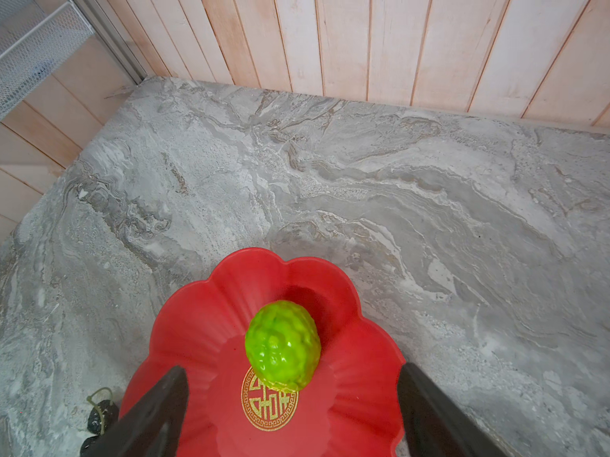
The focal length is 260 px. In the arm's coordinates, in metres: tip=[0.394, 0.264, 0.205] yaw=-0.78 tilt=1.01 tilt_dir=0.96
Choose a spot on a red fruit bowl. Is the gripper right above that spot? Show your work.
Red fruit bowl: pixel (329, 425)
Spot straight below the gripper: (336, 385)
Offset right in the picture ≈ -0.009 m
Offset up in the picture ≈ -0.029 m
Picture right, in the arm's axes = (cos(yaw), sin(yaw)) = (cos(-0.78), sin(-0.78)) = (0.711, -0.703)
Picture up, in the arm's axes = (-sin(yaw), cos(yaw)) = (0.703, 0.711)
Move = offset right × picture right + offset up × picture up = -0.009 × (0.711, -0.703) + (-0.029) × (0.703, 0.711) = (-0.027, -0.014) m
Goal = tip + move = (0.394, 0.264) + (-0.027, -0.014) = (0.367, 0.250) m
Length of the move = √((-0.027)² + (-0.014)²) = 0.030 m
Lined up (within 0.02 m)? 0.030 ≥ 0.02, so no
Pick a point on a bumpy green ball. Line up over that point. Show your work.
Bumpy green ball: pixel (282, 342)
Spot straight below the gripper: (336, 385)
Offset right in the picture ≈ -0.034 m
Offset up in the picture ≈ 0.028 m
Picture right, in the arm's axes = (cos(yaw), sin(yaw)) = (cos(-0.78), sin(-0.78)) = (0.711, -0.703)
Picture up, in the arm's axes = (-sin(yaw), cos(yaw)) = (0.703, 0.711)
Move = offset right × picture right + offset up × picture up = -0.034 × (0.711, -0.703) + 0.028 × (0.703, 0.711) = (-0.004, 0.044) m
Goal = tip + move = (0.394, 0.264) + (-0.004, 0.044) = (0.390, 0.308) m
Length of the move = √((-0.004)² + 0.044²) = 0.044 m
Already lined up (within 0.02 m)? 0.044 ≥ 0.02, so no
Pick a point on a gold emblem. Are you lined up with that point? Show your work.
Gold emblem: pixel (270, 407)
Spot straight below the gripper: (336, 385)
Offset right in the picture ≈ -0.067 m
Offset up in the picture ≈ -0.016 m
Picture right, in the arm's axes = (cos(yaw), sin(yaw)) = (cos(-0.78), sin(-0.78)) = (0.711, -0.703)
Picture up, in the arm's axes = (-sin(yaw), cos(yaw)) = (0.703, 0.711)
Move = offset right × picture right + offset up × picture up = -0.067 × (0.711, -0.703) + (-0.016) × (0.703, 0.711) = (-0.059, 0.036) m
Goal = tip + move = (0.394, 0.264) + (-0.059, 0.036) = (0.335, 0.300) m
Length of the move = √((-0.059)² + 0.036²) = 0.069 m
Lined up (within 0.02 m)? 0.069 ≥ 0.02, so no
